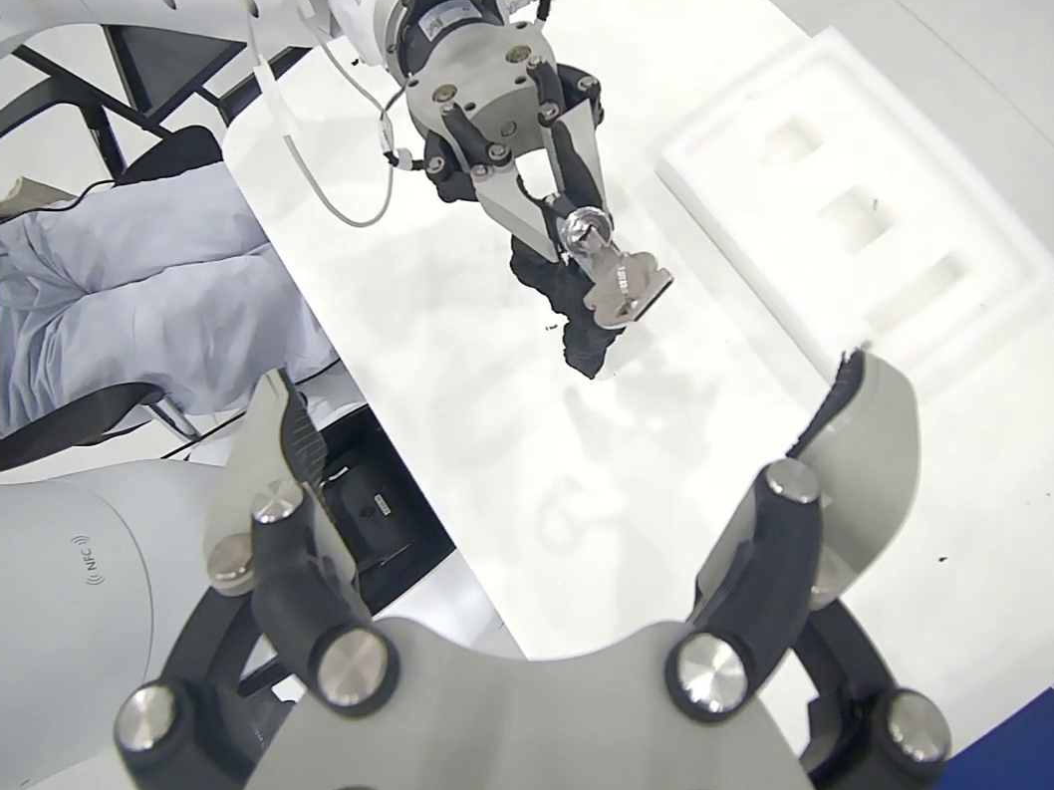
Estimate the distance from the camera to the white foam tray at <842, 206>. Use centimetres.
From the viewpoint of this photo, the white foam tray at <842, 206> is 41.9 cm away.
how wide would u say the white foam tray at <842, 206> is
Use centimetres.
The white foam tray at <842, 206> is roughly 22.0 cm across.
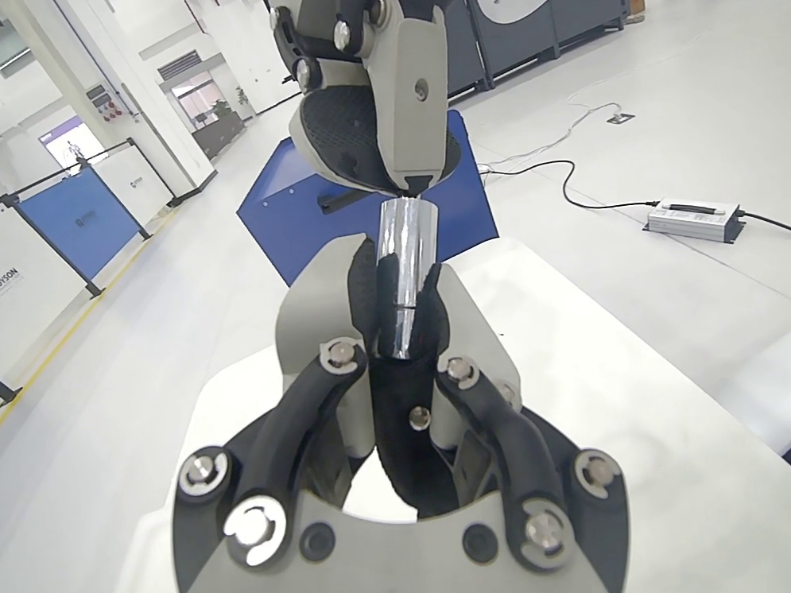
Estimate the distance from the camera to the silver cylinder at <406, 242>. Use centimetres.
From the viewpoint of this photo, the silver cylinder at <406, 242> is 11.6 cm away.
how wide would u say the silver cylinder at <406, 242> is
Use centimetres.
The silver cylinder at <406, 242> is roughly 1.4 cm across.
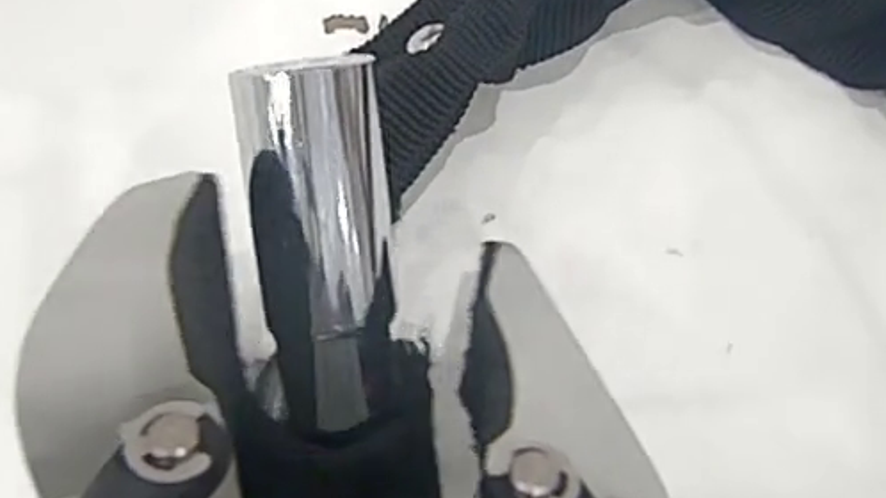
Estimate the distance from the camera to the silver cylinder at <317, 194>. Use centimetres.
From the viewpoint of this photo, the silver cylinder at <317, 194> is 11.2 cm away.
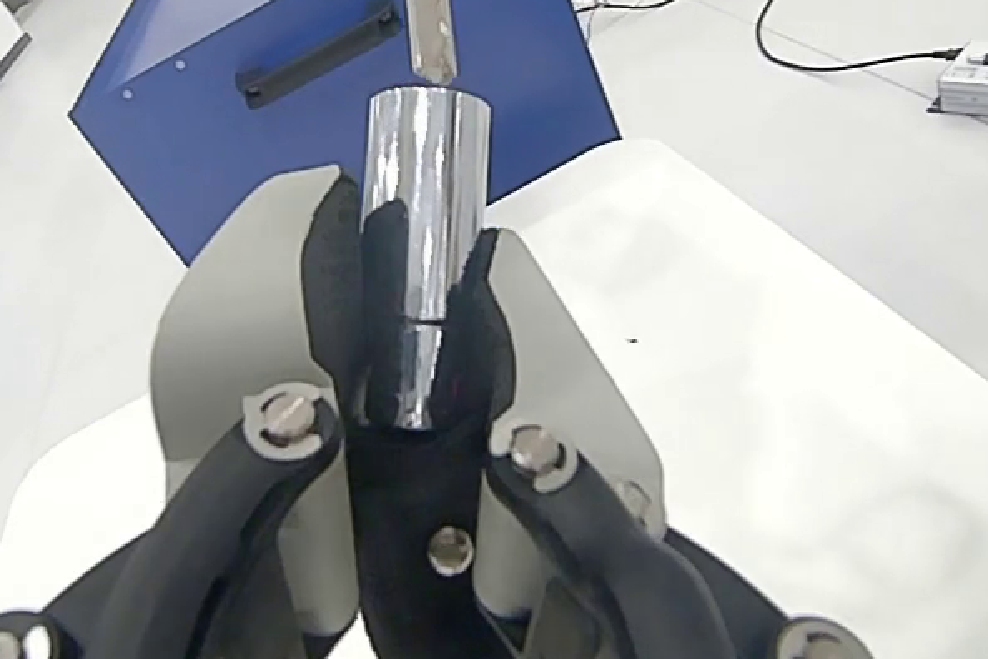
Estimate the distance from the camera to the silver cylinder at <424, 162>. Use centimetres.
From the viewpoint of this photo, the silver cylinder at <424, 162> is 11.6 cm away.
